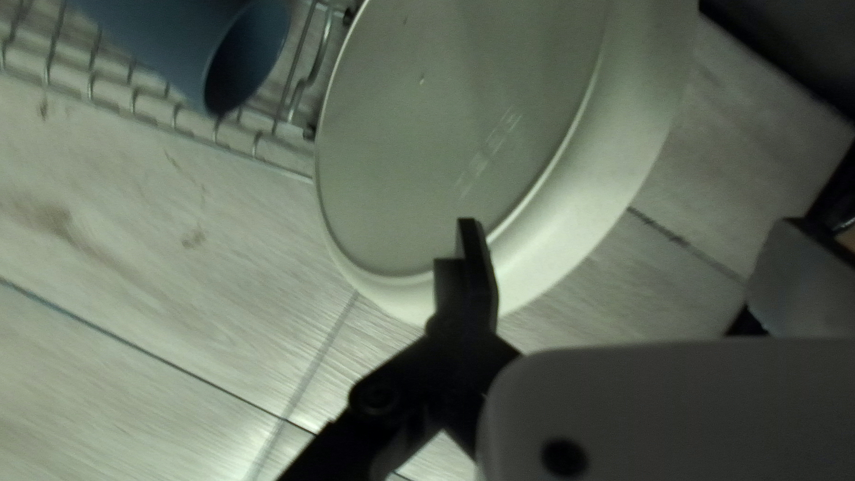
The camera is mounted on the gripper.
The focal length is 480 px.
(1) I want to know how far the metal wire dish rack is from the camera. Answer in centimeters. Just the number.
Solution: 34.6
